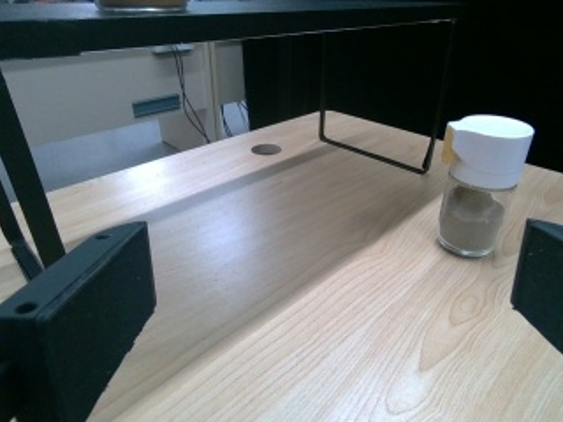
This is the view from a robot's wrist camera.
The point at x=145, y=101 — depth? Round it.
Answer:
67 inches.
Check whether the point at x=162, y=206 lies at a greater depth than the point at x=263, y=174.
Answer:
No.
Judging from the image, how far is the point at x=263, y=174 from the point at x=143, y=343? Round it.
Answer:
15 inches.
